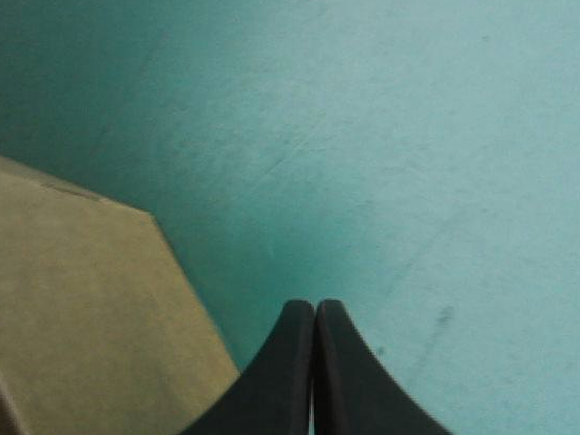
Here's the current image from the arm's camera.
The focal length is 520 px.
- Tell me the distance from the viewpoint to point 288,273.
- 26.5 cm
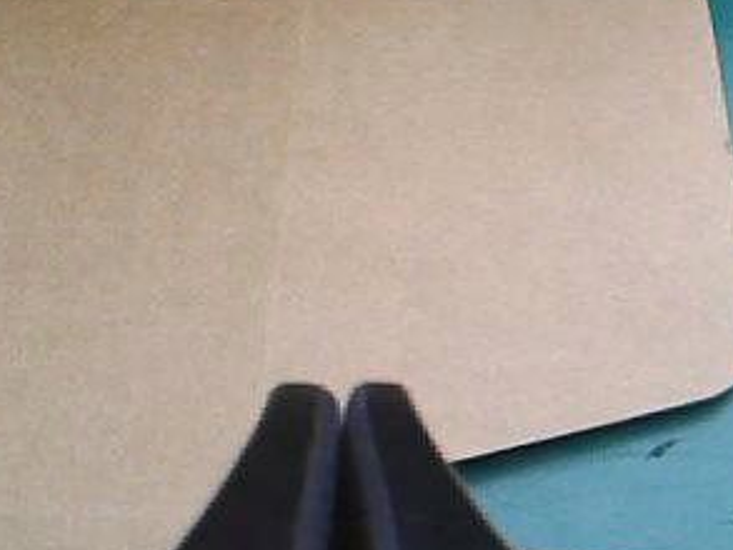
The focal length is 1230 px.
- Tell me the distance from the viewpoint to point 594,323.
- 25.8 cm
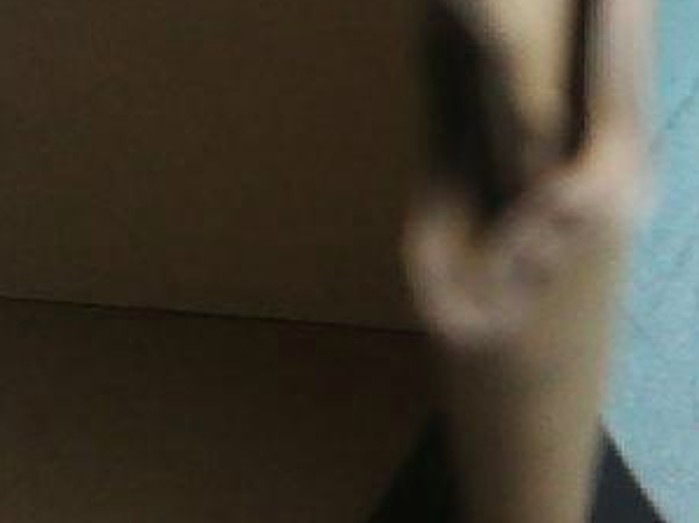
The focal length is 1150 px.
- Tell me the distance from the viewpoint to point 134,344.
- 22.5 cm
